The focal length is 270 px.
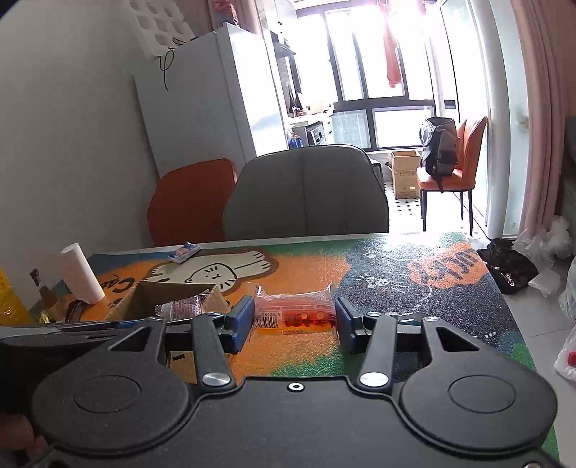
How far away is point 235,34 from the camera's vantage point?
0.818 m

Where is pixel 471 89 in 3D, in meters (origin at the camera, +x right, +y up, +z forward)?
(1.319, 1.119, 1.485)

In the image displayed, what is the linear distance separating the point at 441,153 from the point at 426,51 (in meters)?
1.725

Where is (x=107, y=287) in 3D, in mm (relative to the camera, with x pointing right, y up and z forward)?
(-479, -126, 551)

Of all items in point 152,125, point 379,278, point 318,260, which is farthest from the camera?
point 152,125

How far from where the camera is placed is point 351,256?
1.623ft

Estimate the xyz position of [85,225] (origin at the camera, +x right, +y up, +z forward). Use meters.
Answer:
(-0.805, 0.048, 0.789)

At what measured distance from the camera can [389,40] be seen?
1.851m

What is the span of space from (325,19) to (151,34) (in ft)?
7.730

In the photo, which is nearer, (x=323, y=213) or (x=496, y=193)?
(x=323, y=213)

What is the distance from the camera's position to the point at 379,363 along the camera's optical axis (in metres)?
0.064

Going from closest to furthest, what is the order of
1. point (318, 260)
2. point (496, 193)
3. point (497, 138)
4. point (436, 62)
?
point (318, 260), point (497, 138), point (496, 193), point (436, 62)

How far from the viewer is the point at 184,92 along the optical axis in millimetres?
910

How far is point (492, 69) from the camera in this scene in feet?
3.453

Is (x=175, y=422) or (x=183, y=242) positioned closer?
(x=175, y=422)

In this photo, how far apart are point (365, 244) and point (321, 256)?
0.092 meters

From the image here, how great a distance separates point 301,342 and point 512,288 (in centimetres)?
144.4

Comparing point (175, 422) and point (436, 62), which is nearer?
point (175, 422)

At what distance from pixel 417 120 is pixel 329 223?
2.699 metres

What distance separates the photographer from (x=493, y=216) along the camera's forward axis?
1503 mm

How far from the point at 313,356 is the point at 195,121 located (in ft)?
3.288

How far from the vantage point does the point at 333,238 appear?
0.569 meters

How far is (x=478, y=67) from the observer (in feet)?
4.000
